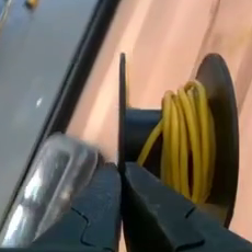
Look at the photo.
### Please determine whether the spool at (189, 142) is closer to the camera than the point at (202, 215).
No

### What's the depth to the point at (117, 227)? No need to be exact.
7 centimetres

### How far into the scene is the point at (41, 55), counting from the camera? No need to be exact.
230 centimetres

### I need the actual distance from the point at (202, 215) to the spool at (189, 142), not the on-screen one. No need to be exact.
5 centimetres

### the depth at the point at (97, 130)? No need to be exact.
38 centimetres

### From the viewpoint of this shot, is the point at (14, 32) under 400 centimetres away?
Yes

